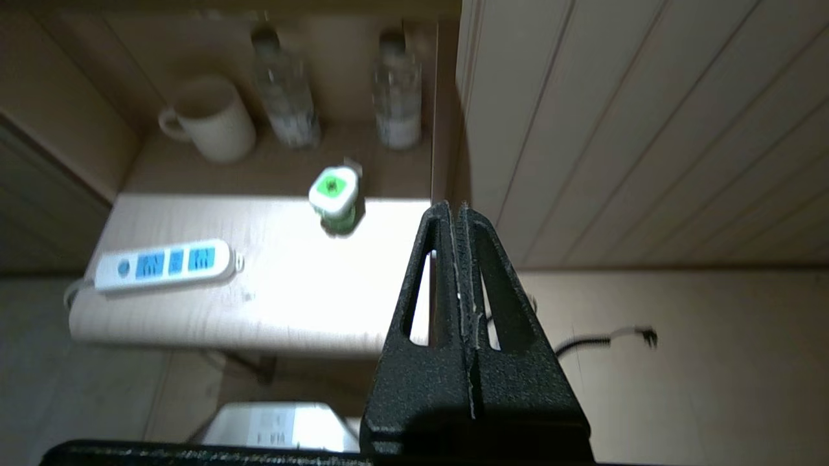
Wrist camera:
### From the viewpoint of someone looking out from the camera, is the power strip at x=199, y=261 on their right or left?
Left.

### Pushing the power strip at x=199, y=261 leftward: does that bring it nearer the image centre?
No.

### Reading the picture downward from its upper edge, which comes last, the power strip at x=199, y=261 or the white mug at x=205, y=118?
The power strip.

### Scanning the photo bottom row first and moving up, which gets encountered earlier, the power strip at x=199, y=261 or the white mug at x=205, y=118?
The power strip.

